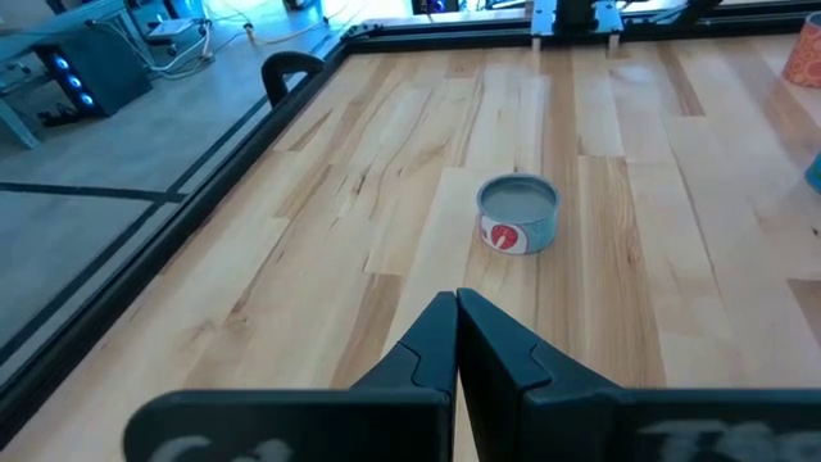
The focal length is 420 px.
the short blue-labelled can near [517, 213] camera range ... 33.2 centimetres
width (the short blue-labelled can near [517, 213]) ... 6.0 centimetres
